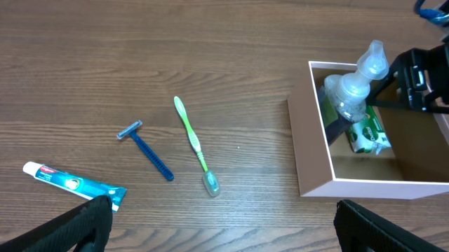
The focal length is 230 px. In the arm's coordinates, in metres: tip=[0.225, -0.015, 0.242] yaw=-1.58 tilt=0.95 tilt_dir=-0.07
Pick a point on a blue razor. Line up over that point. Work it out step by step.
Blue razor: pixel (149, 150)
Spot straight below the gripper: (206, 235)
Error right in the picture ≈ -0.096 m
Error up in the picture ≈ 0.120 m
Picture right, in the arm's axes = (cos(yaw), sin(yaw)) = (cos(-1.58), sin(-1.58)) = (-0.009, -1.000)
Picture up, in the arm's axes = (-sin(yaw), cos(yaw)) = (1.000, -0.009)
Move = error right * picture right + error up * picture up = -0.096 * (-0.009, -1.000) + 0.120 * (1.000, -0.009) = (0.121, 0.095) m
New position = tip + move = (0.225, -0.015) + (0.121, 0.095) = (0.346, 0.080) m
Distance to move = sqrt(0.121^2 + 0.095^2) = 0.154 m
Lined up before moving (within 0.02 m)? 0.154 >= 0.02, so no
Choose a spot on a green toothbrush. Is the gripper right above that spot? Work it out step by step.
Green toothbrush: pixel (194, 143)
Spot straight below the gripper: (206, 235)
Error right in the picture ≈ -0.026 m
Error up in the picture ≈ 0.135 m
Picture right, in the arm's axes = (cos(yaw), sin(yaw)) = (cos(-1.58), sin(-1.58)) = (-0.009, -1.000)
Picture up, in the arm's axes = (-sin(yaw), cos(yaw)) = (1.000, -0.009)
Move = error right * picture right + error up * picture up = -0.026 * (-0.009, -1.000) + 0.135 * (1.000, -0.009) = (0.135, 0.025) m
New position = tip + move = (0.225, -0.015) + (0.135, 0.025) = (0.360, 0.010) m
Distance to move = sqrt(0.135^2 + 0.025^2) = 0.137 m
Lined up (within 0.02 m)? 0.137 >= 0.02, so no
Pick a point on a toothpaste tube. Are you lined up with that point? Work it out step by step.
Toothpaste tube: pixel (74, 183)
Spot straight below the gripper: (206, 235)
Error right in the picture ≈ -0.189 m
Error up in the picture ≈ 0.061 m
Picture right, in the arm's axes = (cos(yaw), sin(yaw)) = (cos(-1.58), sin(-1.58)) = (-0.009, -1.000)
Picture up, in the arm's axes = (-sin(yaw), cos(yaw)) = (1.000, -0.009)
Move = error right * picture right + error up * picture up = -0.189 * (-0.009, -1.000) + 0.061 * (1.000, -0.009) = (0.063, 0.188) m
New position = tip + move = (0.225, -0.015) + (0.063, 0.188) = (0.288, 0.173) m
Distance to move = sqrt(0.063^2 + 0.188^2) = 0.198 m
Lined up (within 0.02 m)? 0.198 >= 0.02, so no
